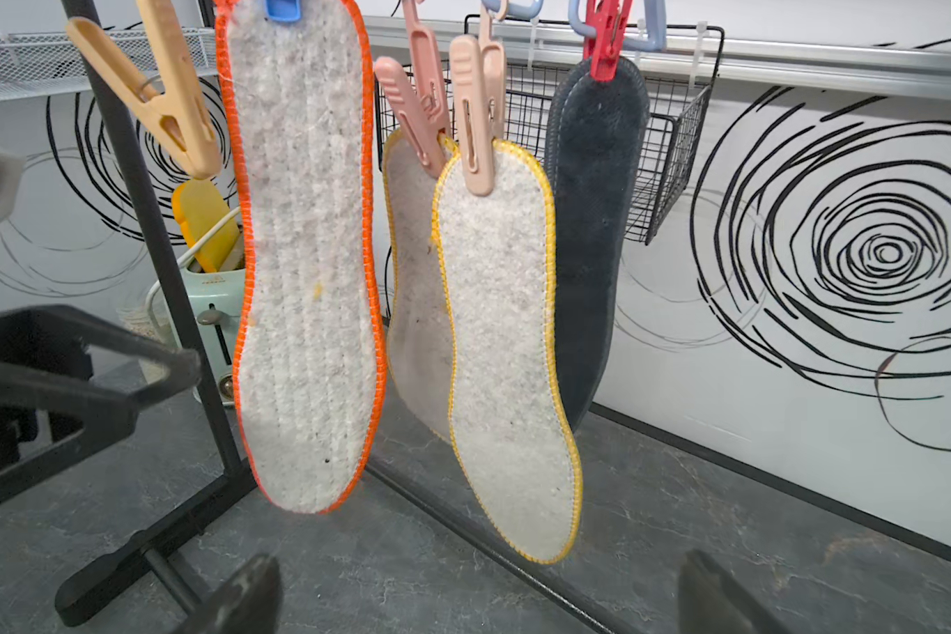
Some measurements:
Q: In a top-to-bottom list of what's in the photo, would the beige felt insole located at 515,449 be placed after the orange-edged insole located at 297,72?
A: Yes
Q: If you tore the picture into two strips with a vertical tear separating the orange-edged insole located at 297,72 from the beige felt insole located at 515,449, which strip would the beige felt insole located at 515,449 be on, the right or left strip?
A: Right
